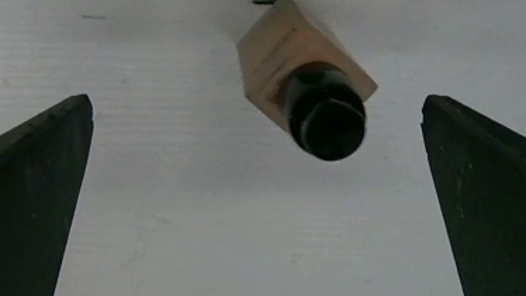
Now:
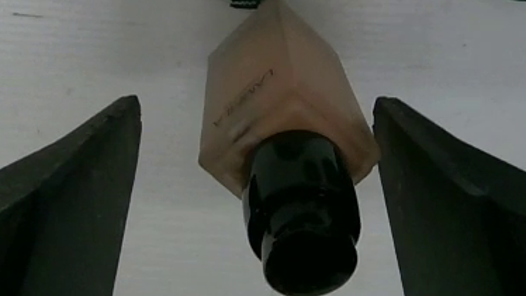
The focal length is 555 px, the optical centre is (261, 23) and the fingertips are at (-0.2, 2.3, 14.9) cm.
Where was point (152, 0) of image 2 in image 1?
[193, 1]
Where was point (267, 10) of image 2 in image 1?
[283, 2]
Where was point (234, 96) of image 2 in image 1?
[266, 53]
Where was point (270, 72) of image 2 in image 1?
[293, 30]
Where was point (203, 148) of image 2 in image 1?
[247, 89]
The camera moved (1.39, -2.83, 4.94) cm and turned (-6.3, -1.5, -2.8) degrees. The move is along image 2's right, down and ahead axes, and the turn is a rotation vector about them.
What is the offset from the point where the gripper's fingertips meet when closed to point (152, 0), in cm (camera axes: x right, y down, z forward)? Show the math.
Match in image 1: (193, 1)
Lens distortion: small
With the camera's turn undone = (193, 1) rotated by (6.3, 1.5, 2.8) degrees = (210, -63)
Parallax in y = -63 − 0 = -63 px
Pixels from centre = -63 − 23 = -86 px
Depth = (focal length × move down − pixels from centre × move ahead) / parallax = (555 × (-2.83) − (-86) × 4.94) / (-63) = (-1570.65 − (-424.84)) / (-63) = -1145.81 / (-63) = 18.2 cm
Right of the camera = (x − centre x) × depth / focal length = (152 − 261) × 18.2 / 555 = -3.6 cm
Down from the camera = (y − centre y) × depth / focal length = (0 − 23) × 18.2 / 555 = -0.8 cm
From the fingertips = (right, down, depth) − fingertips = (-3.6, -0.8, 18.2) − (-0.2, 2.3, 14.9) = (-3.4, -3.1, 3.3) cm
Between the fingers? no
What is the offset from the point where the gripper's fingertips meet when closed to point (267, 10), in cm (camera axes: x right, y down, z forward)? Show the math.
Match in image 1: (283, 2)
Lens distortion: small
With the camera's turn undone = (283, 2) rotated by (6.3, 1.5, 2.8) degrees = (300, -58)
Parallax in y = -58 − 10 = -68 px
Pixels from centre = -58 − 23 = -81 px
Depth = (focal length × move down − pixels from centre × move ahead) / parallax = (555 × (-2.83) − (-81) × 4.94) / (-68) = (-1570.65 − (-400.14)) / (-68) = -1170.51 / (-68) = 17.2 cm
Right of the camera = (x − centre x) × depth / focal length = (267 − 261) × 17.2 / 555 = 0.2 cm
Down from the camera = (y − centre y) × depth / focal length = (10 − 23) × 17.2 / 555 = -0.4 cm
From the fingertips = (right, down, depth) − fingertips = (0.2, -0.4, 17.2) − (-0.2, 2.3, 14.9) = (0.4, -2.7, 2.3) cm
Between the fingers? no
